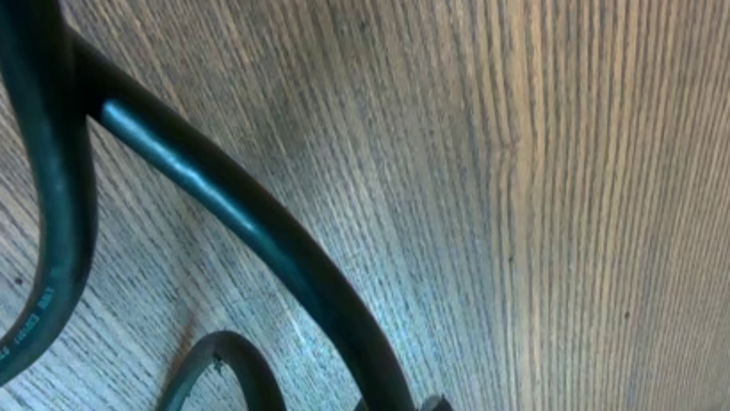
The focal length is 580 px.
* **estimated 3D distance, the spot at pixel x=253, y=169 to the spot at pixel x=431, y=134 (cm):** 3.9
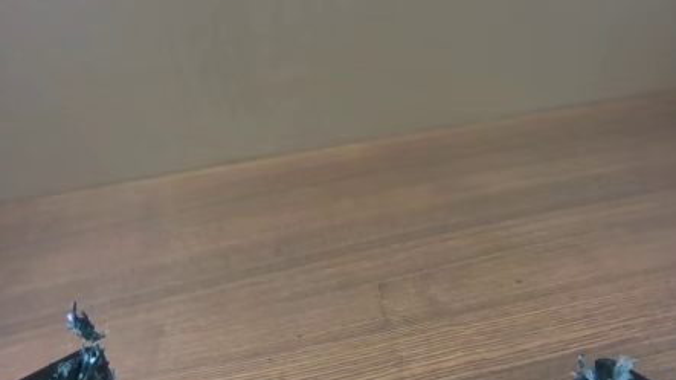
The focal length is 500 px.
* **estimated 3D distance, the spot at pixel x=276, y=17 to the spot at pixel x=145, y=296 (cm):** 33.5
